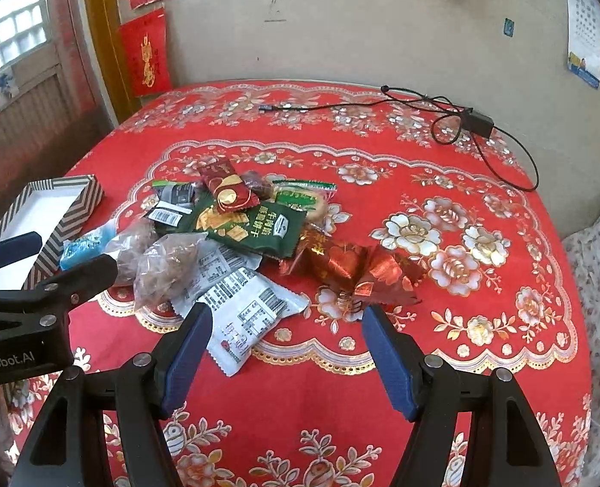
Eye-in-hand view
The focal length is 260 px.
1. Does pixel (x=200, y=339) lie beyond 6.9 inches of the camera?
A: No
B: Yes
A
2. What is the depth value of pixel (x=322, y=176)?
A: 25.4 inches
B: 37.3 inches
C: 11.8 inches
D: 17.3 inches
C
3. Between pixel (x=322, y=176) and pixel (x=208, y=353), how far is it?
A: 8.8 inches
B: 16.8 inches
A
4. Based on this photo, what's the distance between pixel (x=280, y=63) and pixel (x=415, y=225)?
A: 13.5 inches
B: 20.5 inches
B
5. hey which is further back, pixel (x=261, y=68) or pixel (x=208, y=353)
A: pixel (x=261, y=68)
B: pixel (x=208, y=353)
A
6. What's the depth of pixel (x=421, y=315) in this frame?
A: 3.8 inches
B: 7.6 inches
B
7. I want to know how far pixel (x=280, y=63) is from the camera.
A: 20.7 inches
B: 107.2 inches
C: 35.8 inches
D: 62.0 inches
A
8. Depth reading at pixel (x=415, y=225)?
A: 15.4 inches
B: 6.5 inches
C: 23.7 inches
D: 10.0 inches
D
